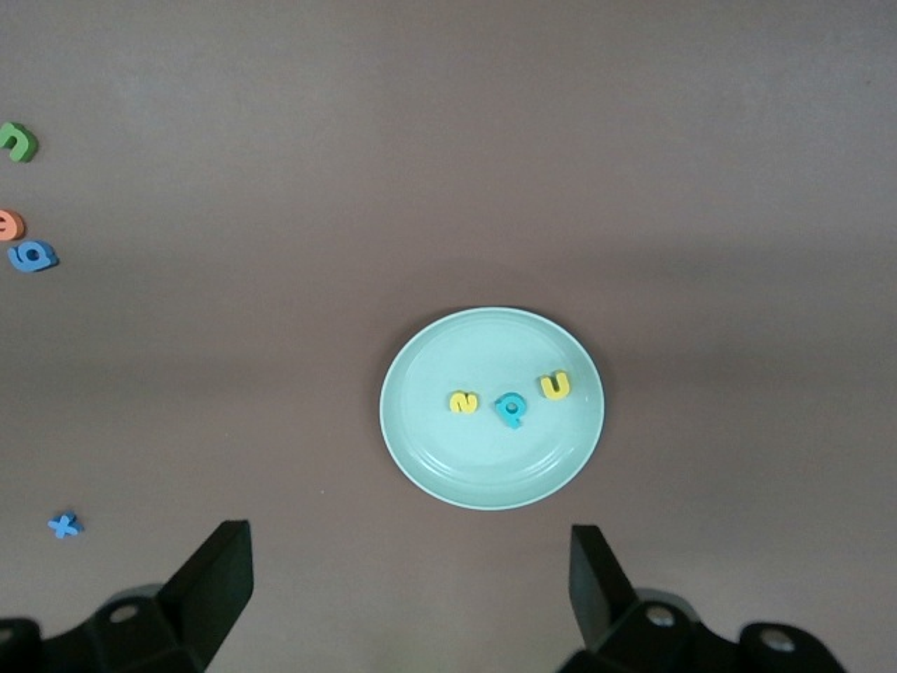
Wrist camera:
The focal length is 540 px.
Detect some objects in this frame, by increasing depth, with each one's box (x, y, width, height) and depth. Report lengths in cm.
1. orange letter: [0, 210, 25, 31], 45.3 cm
2. light blue letter: [7, 241, 52, 31], 46.5 cm
3. yellow letter: [540, 370, 30, 31], 48.9 cm
4. yellow letter: [448, 391, 30, 23], 49.4 cm
5. light blue letter: [495, 393, 32, 36], 49.9 cm
6. turquoise plate: [380, 307, 224, 203], 50.1 cm

